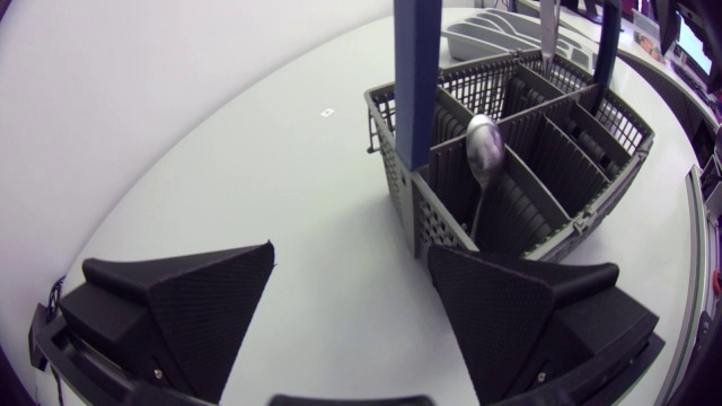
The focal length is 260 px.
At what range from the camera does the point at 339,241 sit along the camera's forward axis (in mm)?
239

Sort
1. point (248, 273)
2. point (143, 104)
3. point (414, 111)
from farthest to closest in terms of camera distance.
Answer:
point (143, 104) → point (414, 111) → point (248, 273)

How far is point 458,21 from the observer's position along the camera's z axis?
0.403 meters

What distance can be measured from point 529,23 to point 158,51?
0.824 m

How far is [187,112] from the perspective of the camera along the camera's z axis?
1.509 ft

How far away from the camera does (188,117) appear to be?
46.7 centimetres

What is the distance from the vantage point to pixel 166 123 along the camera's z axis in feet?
1.416

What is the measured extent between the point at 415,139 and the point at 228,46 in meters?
0.526

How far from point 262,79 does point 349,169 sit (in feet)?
1.251

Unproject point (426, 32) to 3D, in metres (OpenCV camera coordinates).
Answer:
(0.030, -0.060, 0.085)

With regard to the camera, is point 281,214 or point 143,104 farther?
point 143,104

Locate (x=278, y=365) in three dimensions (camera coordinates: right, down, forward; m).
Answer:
(-0.062, 0.156, 0.172)

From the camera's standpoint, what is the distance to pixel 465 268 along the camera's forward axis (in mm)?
75

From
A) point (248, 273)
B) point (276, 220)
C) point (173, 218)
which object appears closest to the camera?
point (248, 273)

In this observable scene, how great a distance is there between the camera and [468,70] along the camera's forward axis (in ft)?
0.617

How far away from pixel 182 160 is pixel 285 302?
1.167ft

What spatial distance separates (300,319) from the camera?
19.8 cm

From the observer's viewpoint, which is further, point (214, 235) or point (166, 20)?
point (166, 20)

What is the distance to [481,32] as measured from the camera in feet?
1.267

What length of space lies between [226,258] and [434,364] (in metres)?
0.174

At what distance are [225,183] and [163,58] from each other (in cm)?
31.8

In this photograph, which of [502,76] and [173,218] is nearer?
[502,76]

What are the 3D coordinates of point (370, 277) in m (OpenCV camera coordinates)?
(0.017, 0.081, 0.210)
